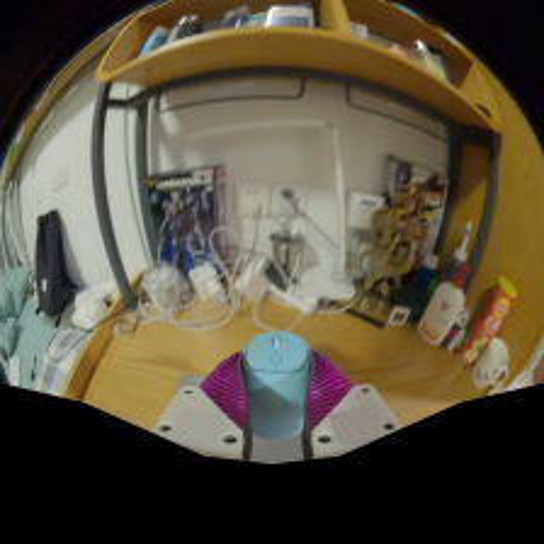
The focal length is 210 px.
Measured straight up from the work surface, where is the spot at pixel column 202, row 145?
It's 0.362 m up.
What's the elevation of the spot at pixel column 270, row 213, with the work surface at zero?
Its height is 0.174 m.
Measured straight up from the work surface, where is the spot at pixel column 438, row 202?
It's 0.275 m up.
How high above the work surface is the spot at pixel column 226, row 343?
It's 0.000 m up.
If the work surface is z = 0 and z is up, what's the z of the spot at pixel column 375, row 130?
Its height is 0.426 m.
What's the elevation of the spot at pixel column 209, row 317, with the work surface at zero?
It's 0.000 m up.
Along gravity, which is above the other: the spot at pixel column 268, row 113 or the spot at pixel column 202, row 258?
The spot at pixel column 268, row 113 is higher.
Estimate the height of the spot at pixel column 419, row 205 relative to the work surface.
Its height is 0.255 m.
